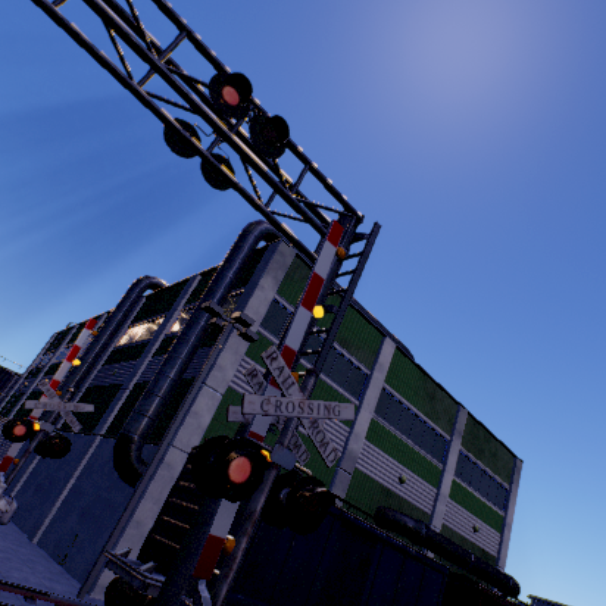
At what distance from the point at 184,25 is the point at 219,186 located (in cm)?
252

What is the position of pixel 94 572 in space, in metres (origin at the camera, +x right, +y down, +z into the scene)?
(-6.10, 8.03, 14.28)

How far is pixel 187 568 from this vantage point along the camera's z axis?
21.2 feet

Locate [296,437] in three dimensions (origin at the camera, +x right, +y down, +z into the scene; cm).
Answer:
(-8, 215, 747)

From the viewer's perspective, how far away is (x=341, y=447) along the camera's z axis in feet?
73.3

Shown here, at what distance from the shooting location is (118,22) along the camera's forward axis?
687 centimetres

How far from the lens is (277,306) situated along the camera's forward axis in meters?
21.4

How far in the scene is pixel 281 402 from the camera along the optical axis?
628cm

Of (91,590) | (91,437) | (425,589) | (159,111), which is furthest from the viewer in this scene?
(91,437)

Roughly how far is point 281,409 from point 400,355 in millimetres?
20804

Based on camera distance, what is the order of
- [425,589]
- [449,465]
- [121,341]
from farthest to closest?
[121,341] > [449,465] > [425,589]

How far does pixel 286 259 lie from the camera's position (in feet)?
71.3

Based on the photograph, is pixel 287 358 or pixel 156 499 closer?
pixel 287 358

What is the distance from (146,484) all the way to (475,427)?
2156 cm

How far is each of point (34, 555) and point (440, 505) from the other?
775 inches

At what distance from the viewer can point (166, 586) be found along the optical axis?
6.40 meters

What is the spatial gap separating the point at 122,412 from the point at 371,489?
41.8 feet

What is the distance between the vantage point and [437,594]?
1747 centimetres

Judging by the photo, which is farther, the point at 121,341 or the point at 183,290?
the point at 121,341

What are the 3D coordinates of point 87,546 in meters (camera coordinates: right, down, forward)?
(-7.66, 8.78, 17.38)

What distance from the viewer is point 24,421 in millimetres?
15087

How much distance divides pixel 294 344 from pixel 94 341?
2673cm

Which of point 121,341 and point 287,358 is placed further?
point 121,341
